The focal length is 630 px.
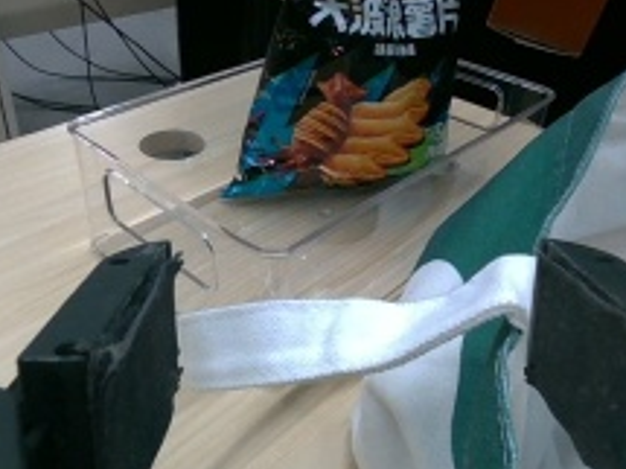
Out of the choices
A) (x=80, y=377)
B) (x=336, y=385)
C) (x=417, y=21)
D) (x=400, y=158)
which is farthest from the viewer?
(x=400, y=158)

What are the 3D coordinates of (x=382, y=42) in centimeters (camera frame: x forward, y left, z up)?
(35.0, -3.8, 10.6)

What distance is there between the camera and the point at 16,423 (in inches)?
2.49

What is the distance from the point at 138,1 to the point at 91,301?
5.950ft

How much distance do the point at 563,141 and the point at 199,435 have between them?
184 millimetres

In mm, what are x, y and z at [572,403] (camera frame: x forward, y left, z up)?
(91, -37, -24)

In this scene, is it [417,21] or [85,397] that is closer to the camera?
[85,397]

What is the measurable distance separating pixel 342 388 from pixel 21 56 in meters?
2.202

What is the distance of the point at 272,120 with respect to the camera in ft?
1.206

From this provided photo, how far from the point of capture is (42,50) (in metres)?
2.108

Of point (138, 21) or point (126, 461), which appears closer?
point (126, 461)

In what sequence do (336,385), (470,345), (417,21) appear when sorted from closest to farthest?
(470,345)
(336,385)
(417,21)

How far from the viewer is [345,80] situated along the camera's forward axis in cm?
35.6

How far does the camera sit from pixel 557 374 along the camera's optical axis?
0.094 meters

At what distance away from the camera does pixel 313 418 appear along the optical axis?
10.93 inches

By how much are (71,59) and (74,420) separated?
226.3 cm

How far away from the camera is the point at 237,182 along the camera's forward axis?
39.5 centimetres

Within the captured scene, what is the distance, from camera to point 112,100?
2.031m

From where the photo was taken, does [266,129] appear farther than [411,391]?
Yes

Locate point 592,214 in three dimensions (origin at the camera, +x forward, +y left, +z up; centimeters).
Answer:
(30.2, -13.3, 1.0)

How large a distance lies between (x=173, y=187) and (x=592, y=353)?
0.366m

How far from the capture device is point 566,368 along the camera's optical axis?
0.092 m
